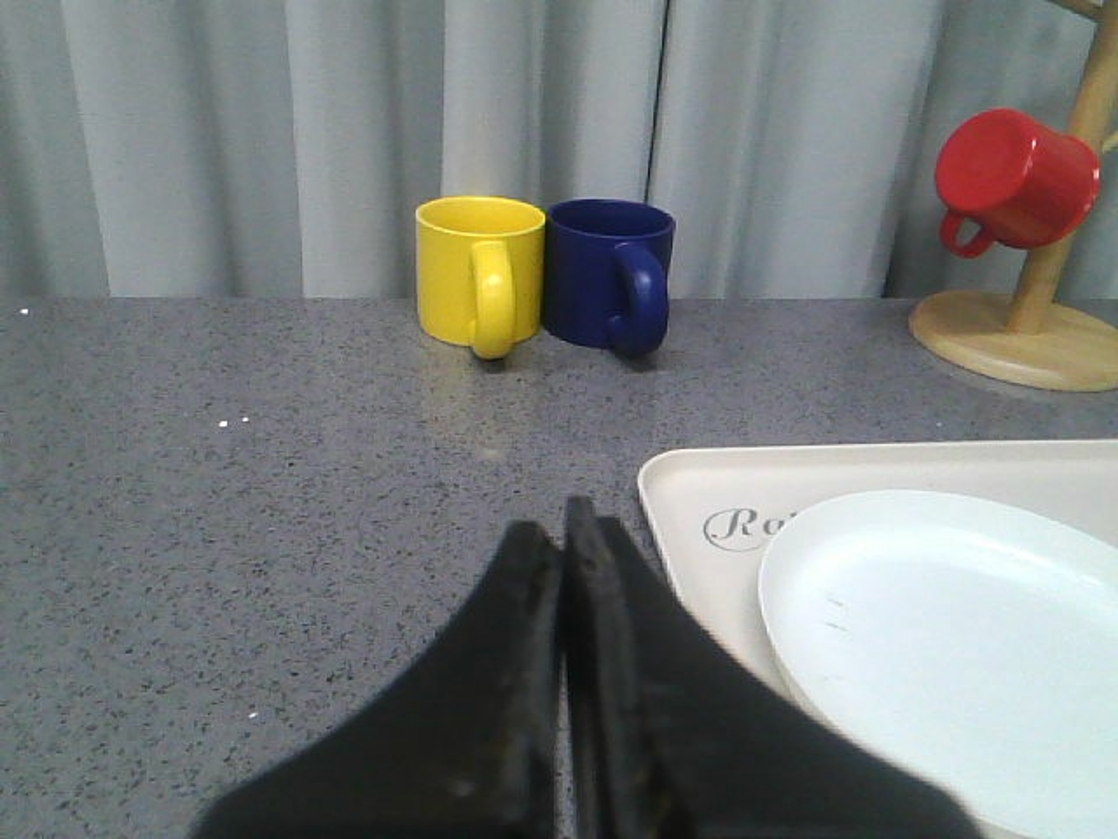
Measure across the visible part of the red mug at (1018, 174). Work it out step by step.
Real size ≈ 8.4 cm
Endpoints: (1014, 111), (1023, 247)
Apparent size = √((1023 - 1014)² + (247 - 111)²) = 136 px
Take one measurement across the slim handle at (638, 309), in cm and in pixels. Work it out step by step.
Real size ≈ 7.2 cm
Endpoints: (635, 356), (643, 246)
Apparent size = √((643 - 635)² + (356 - 246)²) = 110 px
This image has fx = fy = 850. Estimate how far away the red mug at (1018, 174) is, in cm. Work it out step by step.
Depth = focal length × real size / apparent size = 850 × 8.4 / 136 = 52.5 cm
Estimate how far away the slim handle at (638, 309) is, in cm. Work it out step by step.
Depth = focal length × real size / apparent size = 850 × 7.2 / 110 = 55.6 cm
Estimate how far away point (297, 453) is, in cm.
45.7
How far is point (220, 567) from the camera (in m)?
0.374
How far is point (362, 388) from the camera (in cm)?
52.3
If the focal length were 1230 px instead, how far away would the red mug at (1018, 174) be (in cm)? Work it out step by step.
Depth = focal length × real size / apparent size = 1230 × 8.4 / 136 = 76.0 cm
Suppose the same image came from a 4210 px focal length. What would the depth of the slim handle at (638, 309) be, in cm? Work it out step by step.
Depth = focal length × real size / apparent size = 4210 × 7.2 / 110 = 275.6 cm
